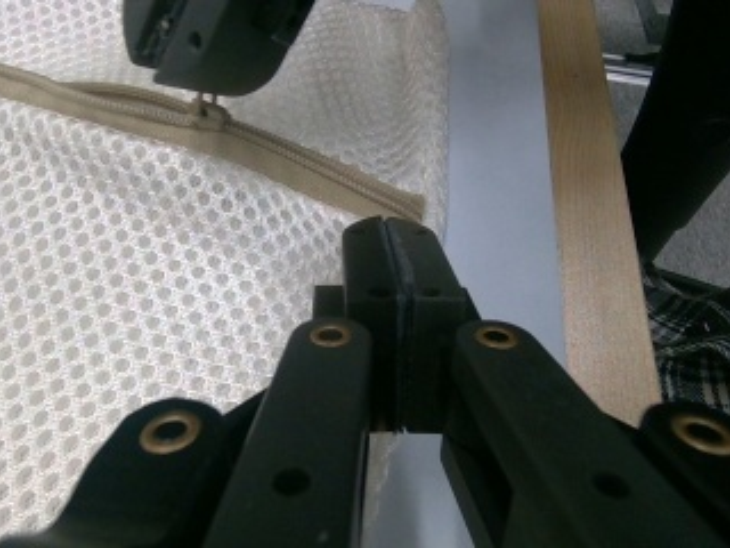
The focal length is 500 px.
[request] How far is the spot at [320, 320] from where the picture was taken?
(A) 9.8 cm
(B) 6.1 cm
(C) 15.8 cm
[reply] B
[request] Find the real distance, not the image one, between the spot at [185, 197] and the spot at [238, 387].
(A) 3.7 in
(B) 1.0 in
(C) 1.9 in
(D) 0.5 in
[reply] C
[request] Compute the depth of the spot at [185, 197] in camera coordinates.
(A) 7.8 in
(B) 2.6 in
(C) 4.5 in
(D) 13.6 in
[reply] C
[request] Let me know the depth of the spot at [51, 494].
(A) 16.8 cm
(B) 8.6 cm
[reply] B
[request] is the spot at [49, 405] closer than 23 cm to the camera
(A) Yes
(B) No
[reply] A
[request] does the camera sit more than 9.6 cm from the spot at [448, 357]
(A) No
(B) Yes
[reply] A
